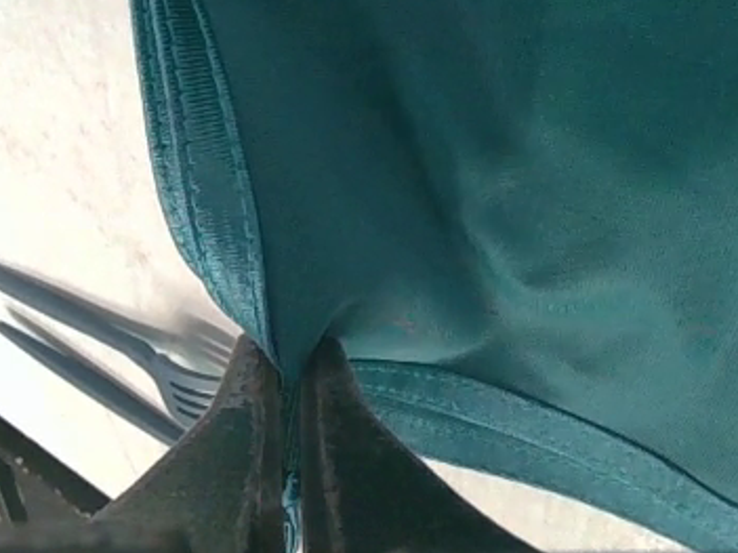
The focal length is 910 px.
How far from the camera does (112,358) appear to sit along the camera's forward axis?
0.308 metres

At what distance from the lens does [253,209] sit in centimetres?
12.5

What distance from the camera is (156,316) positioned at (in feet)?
0.909

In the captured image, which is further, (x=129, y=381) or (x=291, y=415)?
(x=129, y=381)

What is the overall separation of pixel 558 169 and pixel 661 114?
2.1cm

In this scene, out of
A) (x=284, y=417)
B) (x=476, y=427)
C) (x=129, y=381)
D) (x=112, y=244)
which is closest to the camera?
(x=284, y=417)

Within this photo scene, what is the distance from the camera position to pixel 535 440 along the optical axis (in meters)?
0.193

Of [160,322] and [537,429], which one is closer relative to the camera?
[537,429]

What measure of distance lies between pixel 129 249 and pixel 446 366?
11.7cm

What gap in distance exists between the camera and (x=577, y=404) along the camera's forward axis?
0.607ft

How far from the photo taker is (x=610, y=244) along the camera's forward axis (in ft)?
0.523

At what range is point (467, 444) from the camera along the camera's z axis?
20.3 cm

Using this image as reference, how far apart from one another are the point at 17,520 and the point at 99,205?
0.256 m

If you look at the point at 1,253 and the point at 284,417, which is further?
the point at 1,253

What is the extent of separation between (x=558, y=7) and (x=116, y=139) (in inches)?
5.46

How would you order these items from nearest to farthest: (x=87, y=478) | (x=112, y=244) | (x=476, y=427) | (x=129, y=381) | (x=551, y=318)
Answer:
(x=551, y=318) → (x=476, y=427) → (x=112, y=244) → (x=129, y=381) → (x=87, y=478)

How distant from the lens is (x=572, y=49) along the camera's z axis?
0.482ft

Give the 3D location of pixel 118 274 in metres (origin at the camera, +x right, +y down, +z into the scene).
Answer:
(-0.079, -0.001, 0.279)

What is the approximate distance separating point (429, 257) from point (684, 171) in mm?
47

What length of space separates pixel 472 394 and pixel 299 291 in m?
0.071

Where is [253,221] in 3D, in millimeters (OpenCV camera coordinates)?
(-16, -8, 125)

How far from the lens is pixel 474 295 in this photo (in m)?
0.180

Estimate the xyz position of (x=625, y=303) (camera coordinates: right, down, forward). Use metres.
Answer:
(0.045, 0.005, 0.165)
